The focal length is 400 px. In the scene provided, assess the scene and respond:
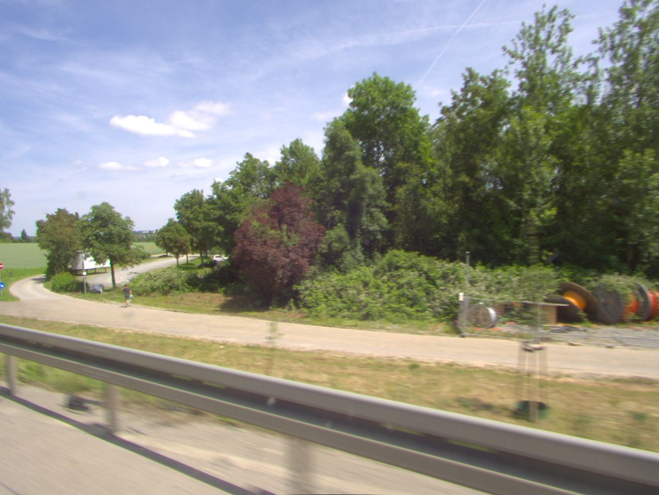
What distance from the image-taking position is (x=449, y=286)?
26.8m

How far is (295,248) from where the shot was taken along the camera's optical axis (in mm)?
29499

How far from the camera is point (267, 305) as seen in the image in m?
31.3

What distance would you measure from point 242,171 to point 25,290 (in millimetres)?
26895

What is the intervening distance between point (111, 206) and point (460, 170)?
108 ft

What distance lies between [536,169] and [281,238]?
18.4 meters

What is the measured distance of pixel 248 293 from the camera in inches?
1425

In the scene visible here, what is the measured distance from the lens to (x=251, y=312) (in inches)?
1112

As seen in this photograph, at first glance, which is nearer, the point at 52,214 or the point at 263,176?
the point at 263,176

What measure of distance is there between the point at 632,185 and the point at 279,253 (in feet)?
73.1

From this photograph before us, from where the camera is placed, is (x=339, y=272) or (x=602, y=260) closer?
(x=602, y=260)

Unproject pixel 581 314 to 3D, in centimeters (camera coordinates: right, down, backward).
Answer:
(1454, 373, -2318)

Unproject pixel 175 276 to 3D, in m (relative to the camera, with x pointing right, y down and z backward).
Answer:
(-14.69, 2.64, -38.46)

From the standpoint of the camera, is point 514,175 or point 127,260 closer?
point 514,175

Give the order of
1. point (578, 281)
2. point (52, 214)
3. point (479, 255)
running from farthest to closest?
1. point (52, 214)
2. point (479, 255)
3. point (578, 281)

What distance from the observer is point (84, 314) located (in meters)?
28.6

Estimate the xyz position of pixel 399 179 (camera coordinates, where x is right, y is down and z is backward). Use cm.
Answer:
(694, -650, -4033)

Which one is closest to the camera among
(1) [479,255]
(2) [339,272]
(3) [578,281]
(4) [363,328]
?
(4) [363,328]

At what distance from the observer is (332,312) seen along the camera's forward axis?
1032 inches

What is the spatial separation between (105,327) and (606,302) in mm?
29606

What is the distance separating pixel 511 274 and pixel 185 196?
170ft

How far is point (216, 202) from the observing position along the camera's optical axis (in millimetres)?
39073

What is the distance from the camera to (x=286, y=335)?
2136 centimetres
